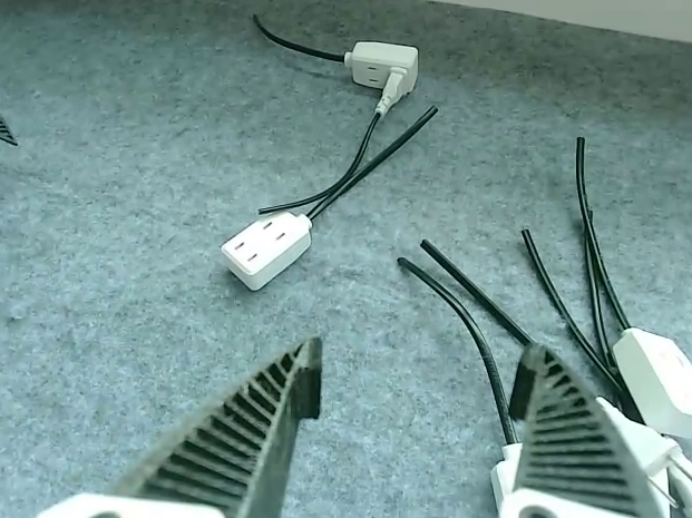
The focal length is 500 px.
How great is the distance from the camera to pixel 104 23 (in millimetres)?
477

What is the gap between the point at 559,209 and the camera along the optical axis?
320 millimetres

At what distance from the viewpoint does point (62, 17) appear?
49.0 centimetres

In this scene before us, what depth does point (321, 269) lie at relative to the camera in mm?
311

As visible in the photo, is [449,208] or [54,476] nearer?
[54,476]

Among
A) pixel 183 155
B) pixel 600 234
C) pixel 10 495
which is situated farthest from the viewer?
pixel 183 155

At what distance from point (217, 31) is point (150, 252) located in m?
0.236

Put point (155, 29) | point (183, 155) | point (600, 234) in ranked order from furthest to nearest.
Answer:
1. point (155, 29)
2. point (183, 155)
3. point (600, 234)

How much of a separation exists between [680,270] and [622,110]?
13.6cm

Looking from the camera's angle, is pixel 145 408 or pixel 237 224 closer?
pixel 145 408

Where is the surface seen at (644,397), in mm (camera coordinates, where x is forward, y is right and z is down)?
(234, 140, 65)

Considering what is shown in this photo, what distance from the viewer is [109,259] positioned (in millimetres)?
328

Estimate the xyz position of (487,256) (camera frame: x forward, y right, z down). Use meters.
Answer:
(0.306, 0.087, -0.001)

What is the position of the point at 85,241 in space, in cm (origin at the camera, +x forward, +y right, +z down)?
(33.8, -17.2, -1.2)

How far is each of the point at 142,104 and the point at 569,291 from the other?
348mm

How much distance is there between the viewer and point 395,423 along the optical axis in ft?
0.844

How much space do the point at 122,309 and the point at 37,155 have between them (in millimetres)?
167

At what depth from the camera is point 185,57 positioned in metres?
0.437

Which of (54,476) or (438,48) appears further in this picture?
(438,48)

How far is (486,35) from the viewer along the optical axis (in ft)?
1.386

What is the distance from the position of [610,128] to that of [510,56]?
0.340 ft

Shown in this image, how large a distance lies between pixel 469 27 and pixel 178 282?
0.320 meters

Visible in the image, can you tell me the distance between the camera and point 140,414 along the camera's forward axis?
0.892 feet
